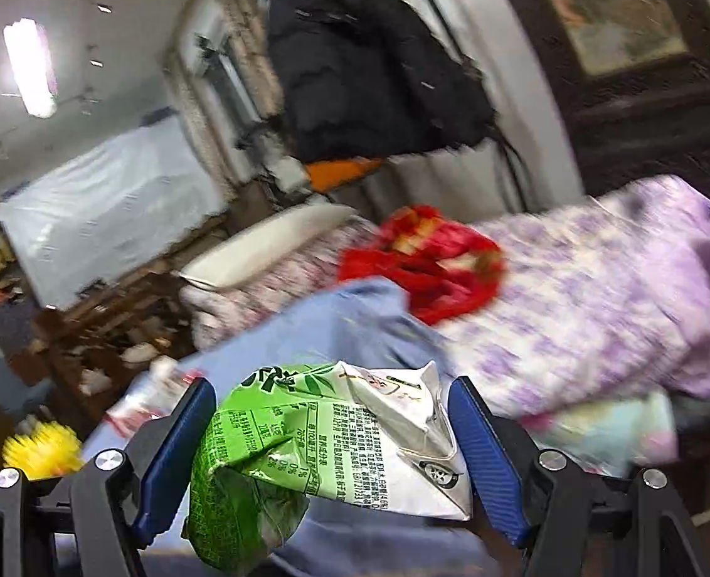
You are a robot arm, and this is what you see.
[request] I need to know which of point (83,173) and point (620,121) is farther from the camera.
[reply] Point (83,173)
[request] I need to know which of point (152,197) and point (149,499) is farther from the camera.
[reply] Point (152,197)
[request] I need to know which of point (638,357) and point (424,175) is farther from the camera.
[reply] Point (424,175)
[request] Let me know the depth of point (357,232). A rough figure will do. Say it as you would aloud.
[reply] One hundred fifty-eight centimetres
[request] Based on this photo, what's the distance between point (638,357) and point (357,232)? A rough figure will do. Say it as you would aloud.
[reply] One hundred thirty centimetres
